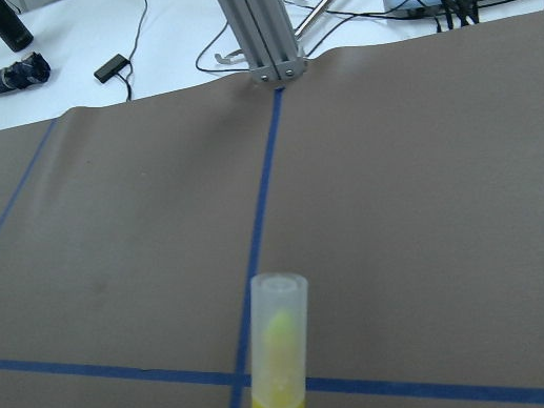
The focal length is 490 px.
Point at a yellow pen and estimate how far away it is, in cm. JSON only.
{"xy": [279, 293], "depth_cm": 14.2}
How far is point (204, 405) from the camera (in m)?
0.414
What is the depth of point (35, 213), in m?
0.698
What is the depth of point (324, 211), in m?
0.504
